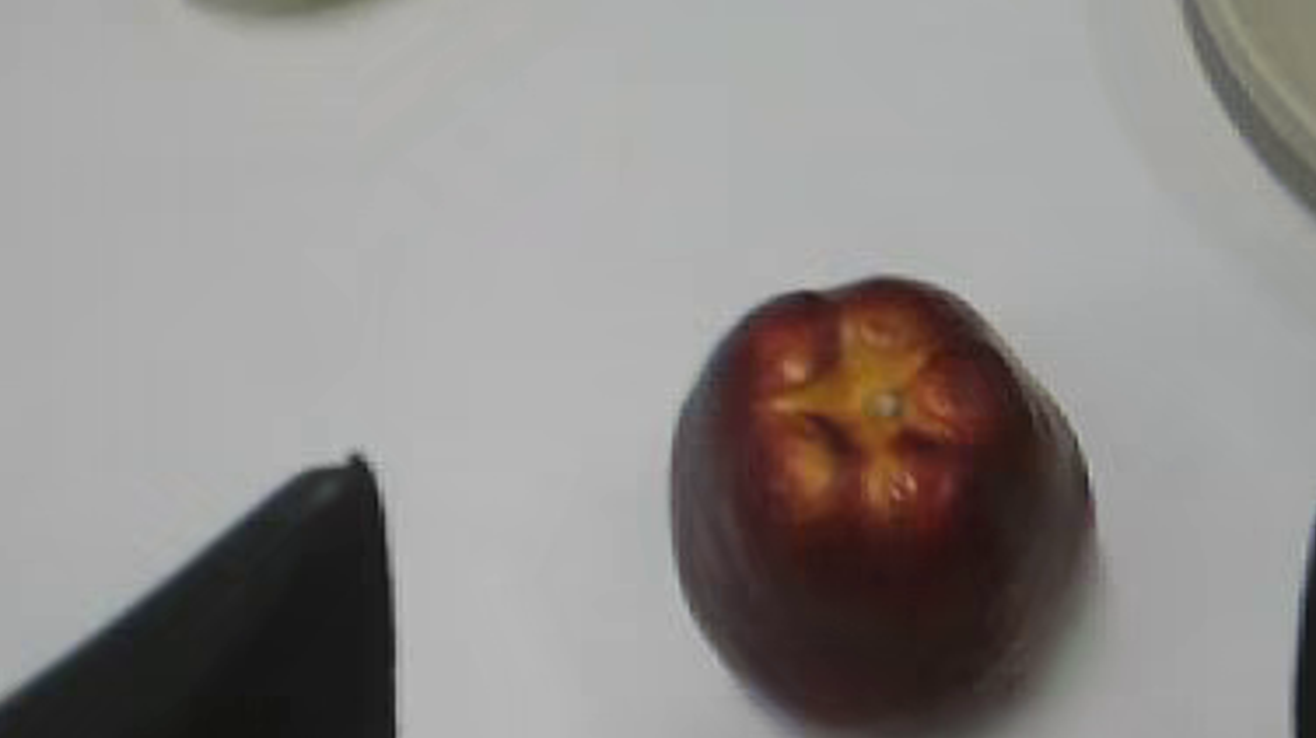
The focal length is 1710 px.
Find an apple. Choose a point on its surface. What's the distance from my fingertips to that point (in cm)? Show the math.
Where the fingertips would meet: at (846, 608), depth ~ 12.0 cm
Apple: at (876, 494), depth ~ 24.7 cm
Forward = object depth - fingertip depth = 24.7 - 12.0 = 12.7 cm
Right of the fingertips ~ 0.7 cm
Down from the fingertips ~ 1.8 cm
Straight-line distance = sqrt(forward**2 + right**2 + down**2) = sqrt(12.7**2 + 0.7**2 + 1.8**2) = 12.8 cm
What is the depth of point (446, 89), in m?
0.356
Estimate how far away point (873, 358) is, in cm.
25.2
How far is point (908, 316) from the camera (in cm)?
25.6
